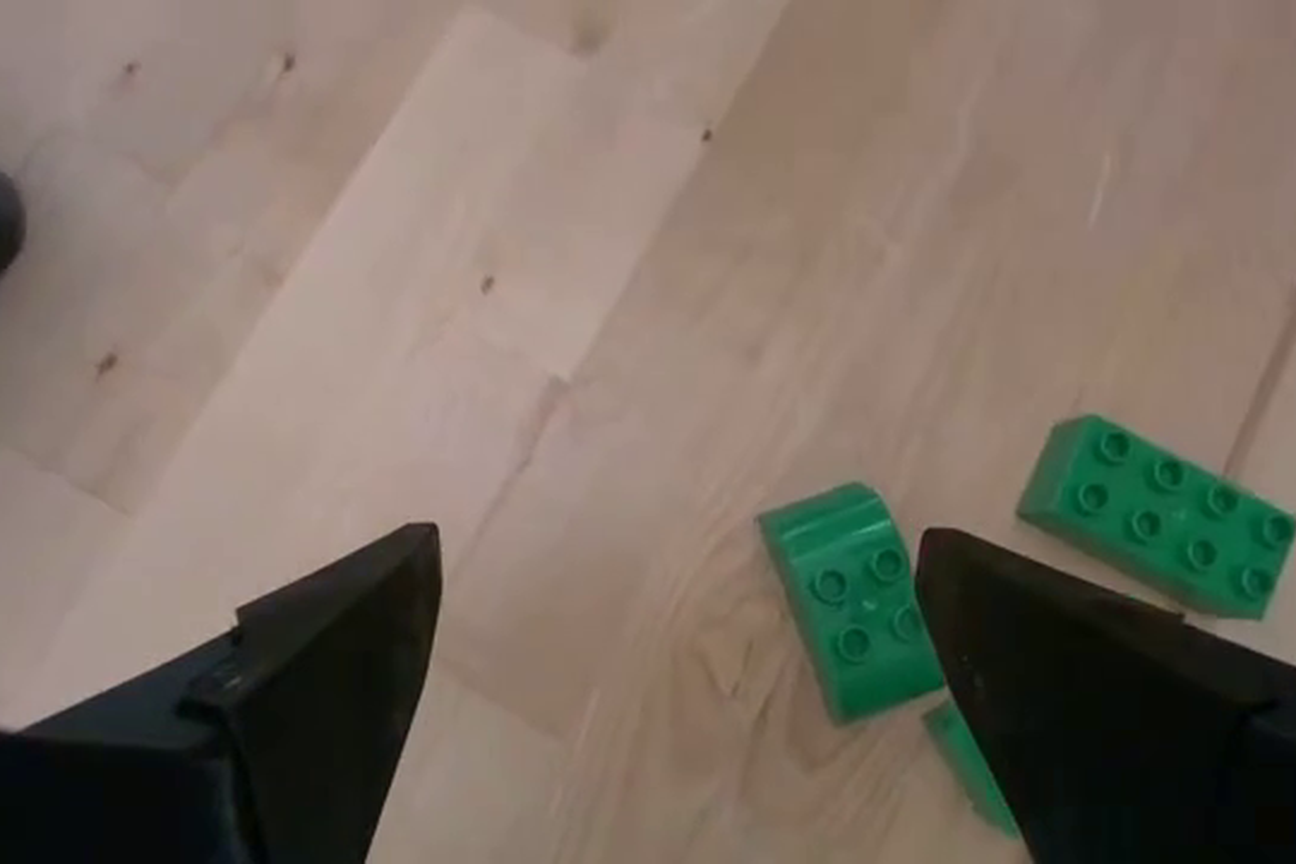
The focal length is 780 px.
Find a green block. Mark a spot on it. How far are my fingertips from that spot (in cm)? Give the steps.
Where the fingertips would meet: at (680, 577), depth ≈ 11.0 cm
Green block: at (1122, 500), depth ≈ 21.5 cm
Ahead = object depth - fingertip depth = 21.5 - 11.0 = 10.5 cm
Right of the fingertips ≈ 13.3 cm
Down from the fingertips ≈ -0.2 cm
Straight-line distance = √(ahead² + right² + down²) = √(10.5² + 13.3² + (-0.2)²) = 16.9 cm
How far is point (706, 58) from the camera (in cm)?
25.7
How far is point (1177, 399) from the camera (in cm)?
23.9
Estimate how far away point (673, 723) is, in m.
0.220
